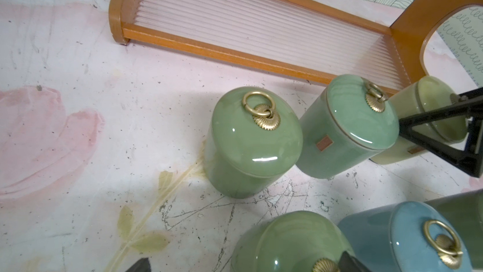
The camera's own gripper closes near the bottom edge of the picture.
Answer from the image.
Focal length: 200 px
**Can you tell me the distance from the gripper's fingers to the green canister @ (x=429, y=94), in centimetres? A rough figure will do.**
25

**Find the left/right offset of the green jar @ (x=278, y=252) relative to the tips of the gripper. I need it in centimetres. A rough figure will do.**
2 right

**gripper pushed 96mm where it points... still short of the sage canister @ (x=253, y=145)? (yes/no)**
No

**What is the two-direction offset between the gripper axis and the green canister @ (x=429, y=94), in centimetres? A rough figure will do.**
20 right, then 5 up

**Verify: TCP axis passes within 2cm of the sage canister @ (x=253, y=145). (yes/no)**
No

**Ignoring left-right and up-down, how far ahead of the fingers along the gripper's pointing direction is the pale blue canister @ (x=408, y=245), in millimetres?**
38

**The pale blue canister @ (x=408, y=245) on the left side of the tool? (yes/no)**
No

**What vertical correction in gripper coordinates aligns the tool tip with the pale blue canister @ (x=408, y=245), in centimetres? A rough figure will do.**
3 down

